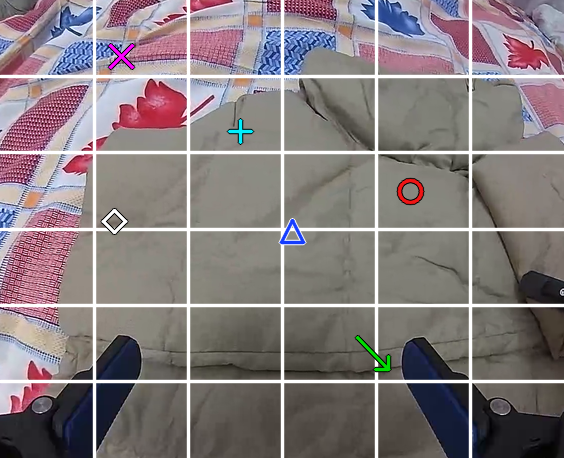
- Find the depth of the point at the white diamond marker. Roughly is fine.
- The point at the white diamond marker lies at roughly 0.20 metres from the camera.
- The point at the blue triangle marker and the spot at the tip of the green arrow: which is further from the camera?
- As for the point at the blue triangle marker and the spot at the tip of the green arrow, the farther away is the point at the blue triangle marker.
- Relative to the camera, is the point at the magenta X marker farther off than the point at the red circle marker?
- Yes
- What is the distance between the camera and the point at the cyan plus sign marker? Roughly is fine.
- The point at the cyan plus sign marker has a depth from the camera of 0.24 metres.
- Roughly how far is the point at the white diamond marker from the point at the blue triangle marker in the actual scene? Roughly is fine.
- The point at the white diamond marker and the point at the blue triangle marker are 0.12 metres apart.
